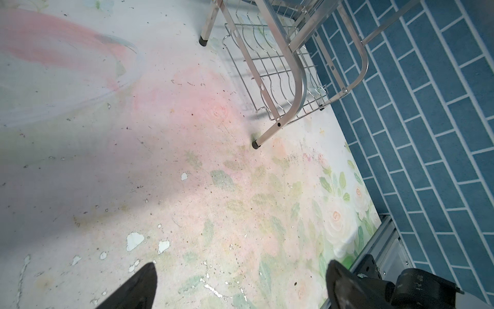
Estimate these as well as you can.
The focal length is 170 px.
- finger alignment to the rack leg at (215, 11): left by 4.5 cm and up by 17.6 cm
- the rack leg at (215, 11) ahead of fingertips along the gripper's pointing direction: 31.7 cm
